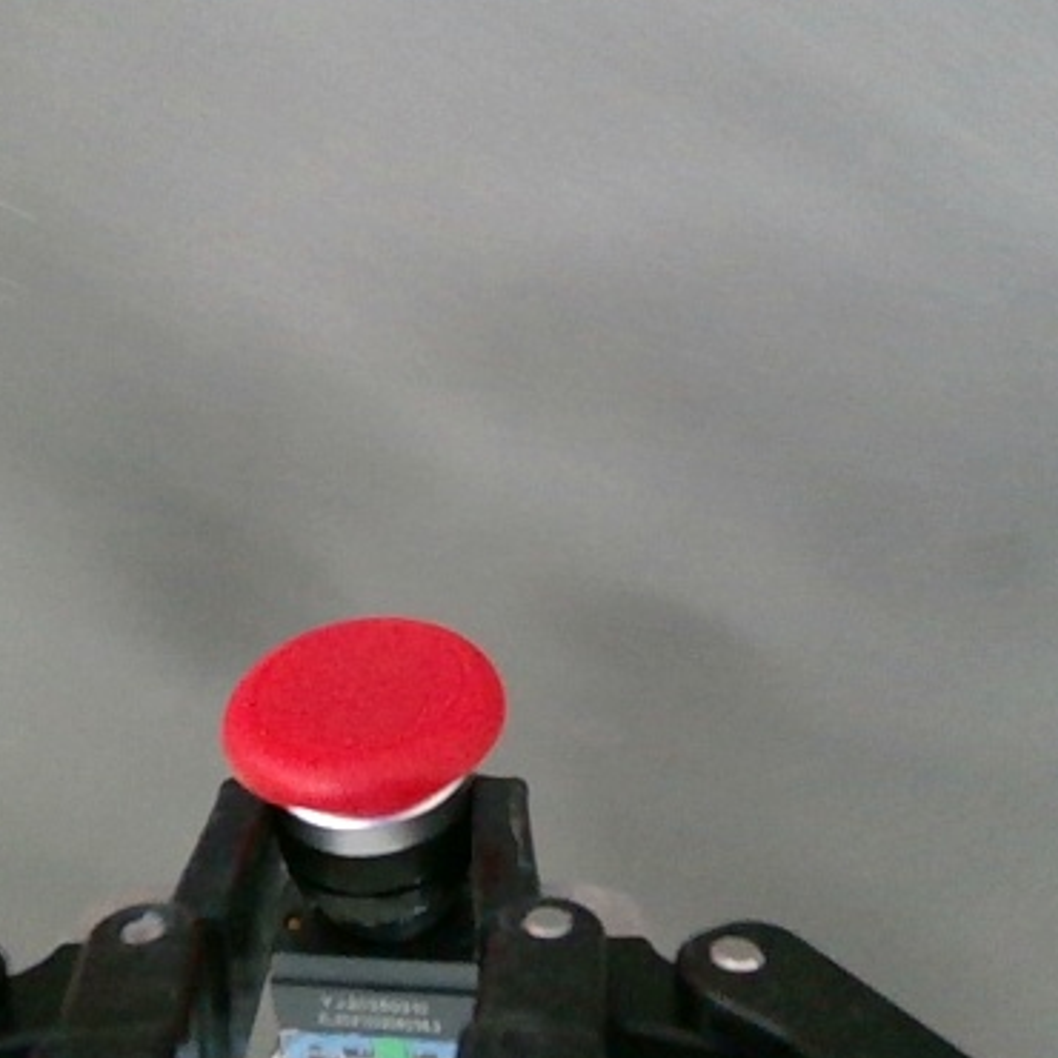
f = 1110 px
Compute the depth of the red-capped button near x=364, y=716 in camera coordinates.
5.7 inches or so.
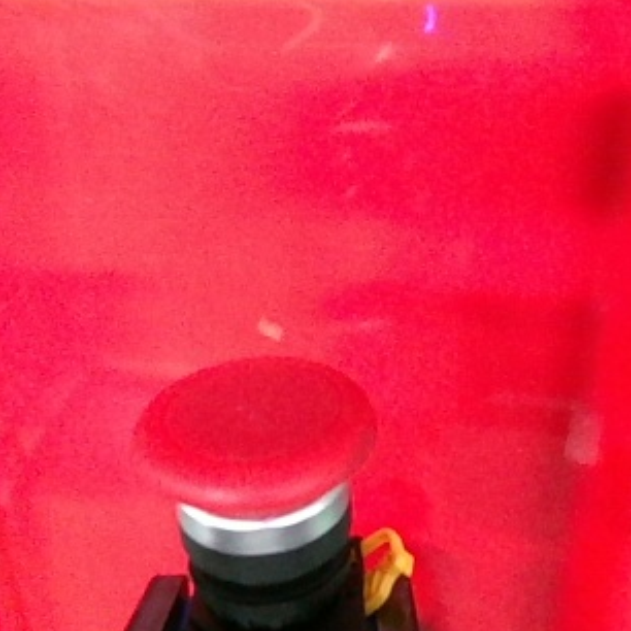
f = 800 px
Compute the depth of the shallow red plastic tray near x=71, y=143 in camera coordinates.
8.9 inches or so.
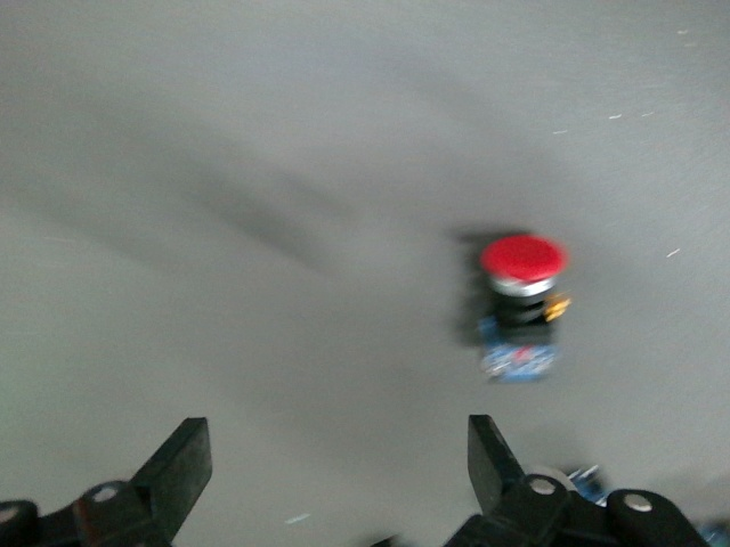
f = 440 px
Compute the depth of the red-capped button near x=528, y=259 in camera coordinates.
8.9 inches or so.
